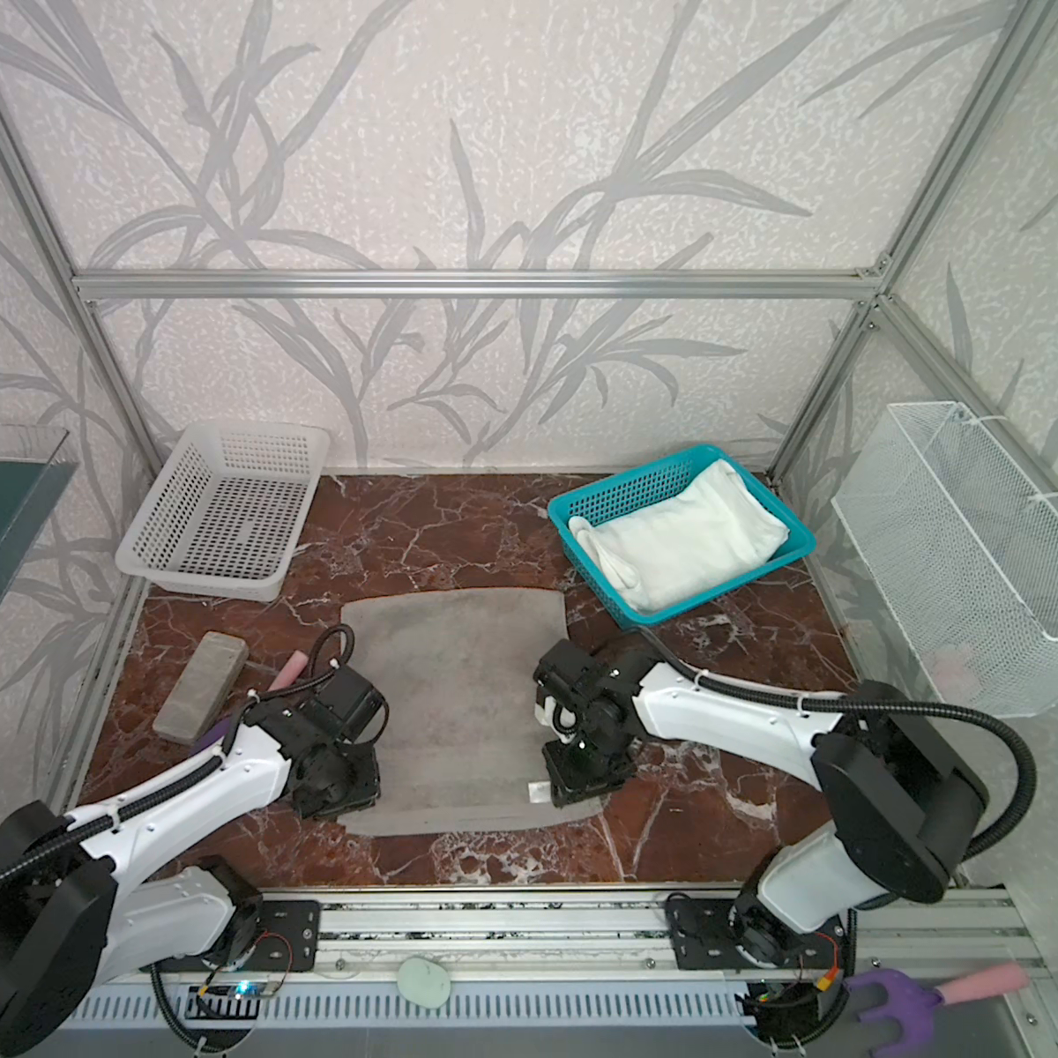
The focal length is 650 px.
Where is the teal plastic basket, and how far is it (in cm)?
(640, 486), 112.9 cm
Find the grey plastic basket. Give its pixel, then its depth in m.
(232, 500), 1.204 m
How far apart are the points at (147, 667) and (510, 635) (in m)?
0.56
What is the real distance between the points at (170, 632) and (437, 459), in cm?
57.3
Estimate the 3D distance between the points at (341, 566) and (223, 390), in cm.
37.7
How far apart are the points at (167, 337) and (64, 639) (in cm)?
50.3
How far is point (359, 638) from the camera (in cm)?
99.8
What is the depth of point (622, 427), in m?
1.23
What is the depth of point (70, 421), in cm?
100.9
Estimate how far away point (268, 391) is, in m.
1.15
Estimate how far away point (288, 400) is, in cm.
117.0
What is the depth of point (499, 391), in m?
1.16
